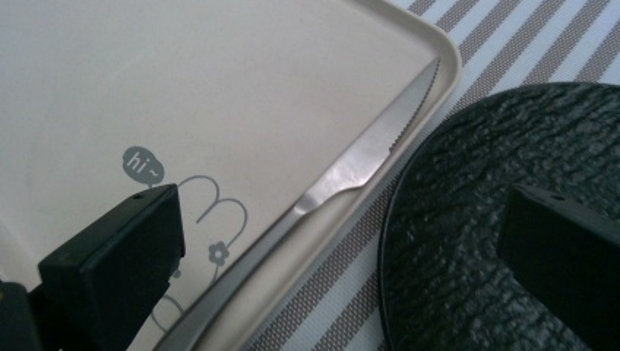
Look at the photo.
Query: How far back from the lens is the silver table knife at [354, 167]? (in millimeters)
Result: Approx. 180 mm
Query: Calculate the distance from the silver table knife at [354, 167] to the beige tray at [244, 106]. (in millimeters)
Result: Approx. 80 mm
